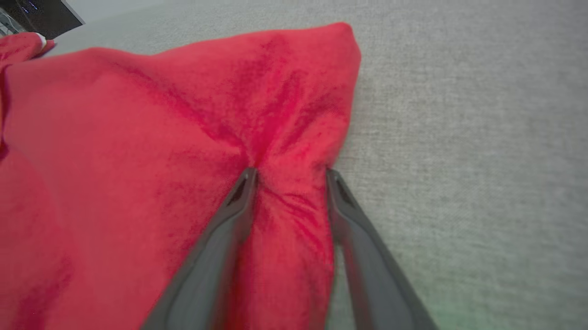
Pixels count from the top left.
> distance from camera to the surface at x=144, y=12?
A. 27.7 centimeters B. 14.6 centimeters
A
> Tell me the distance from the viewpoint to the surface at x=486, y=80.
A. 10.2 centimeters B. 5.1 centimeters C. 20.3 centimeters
A
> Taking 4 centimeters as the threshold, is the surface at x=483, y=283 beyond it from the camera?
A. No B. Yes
B
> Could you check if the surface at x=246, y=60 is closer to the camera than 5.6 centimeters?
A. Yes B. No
B
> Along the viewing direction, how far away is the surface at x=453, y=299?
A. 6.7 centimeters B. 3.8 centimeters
A
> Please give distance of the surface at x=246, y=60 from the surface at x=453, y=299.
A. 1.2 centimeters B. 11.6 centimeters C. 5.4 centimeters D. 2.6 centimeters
B
